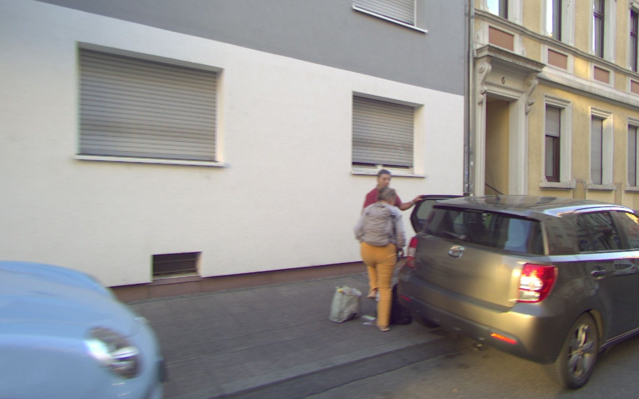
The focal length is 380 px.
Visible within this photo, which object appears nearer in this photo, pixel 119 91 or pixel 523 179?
pixel 119 91

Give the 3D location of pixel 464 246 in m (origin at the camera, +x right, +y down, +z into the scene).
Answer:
(1.30, 0.41, 3.45)

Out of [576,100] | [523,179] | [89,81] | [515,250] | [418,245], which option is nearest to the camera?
[515,250]

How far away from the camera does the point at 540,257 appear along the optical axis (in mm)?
3034

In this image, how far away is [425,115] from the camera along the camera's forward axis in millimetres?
7559

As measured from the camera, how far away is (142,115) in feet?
16.8

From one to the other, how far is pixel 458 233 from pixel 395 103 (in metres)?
4.52

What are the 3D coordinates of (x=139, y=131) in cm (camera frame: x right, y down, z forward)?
(-239, -87, 507)

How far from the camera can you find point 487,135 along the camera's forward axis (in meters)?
10.0

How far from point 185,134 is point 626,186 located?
1391 centimetres

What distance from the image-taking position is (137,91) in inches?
199

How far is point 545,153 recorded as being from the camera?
36.1 ft

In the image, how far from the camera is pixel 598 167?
473 inches

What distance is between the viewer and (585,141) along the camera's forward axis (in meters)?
11.2

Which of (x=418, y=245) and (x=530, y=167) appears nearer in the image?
(x=418, y=245)

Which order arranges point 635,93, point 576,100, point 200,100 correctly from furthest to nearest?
1. point 635,93
2. point 576,100
3. point 200,100

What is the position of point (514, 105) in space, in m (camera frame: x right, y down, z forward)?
(4.81, -2.22, 9.35)

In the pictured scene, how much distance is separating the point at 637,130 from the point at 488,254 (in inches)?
558

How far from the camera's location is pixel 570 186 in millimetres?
10861

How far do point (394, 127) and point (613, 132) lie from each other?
367 inches

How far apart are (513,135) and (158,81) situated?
8.10m

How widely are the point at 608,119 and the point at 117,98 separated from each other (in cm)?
1372

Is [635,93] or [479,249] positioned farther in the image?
[635,93]
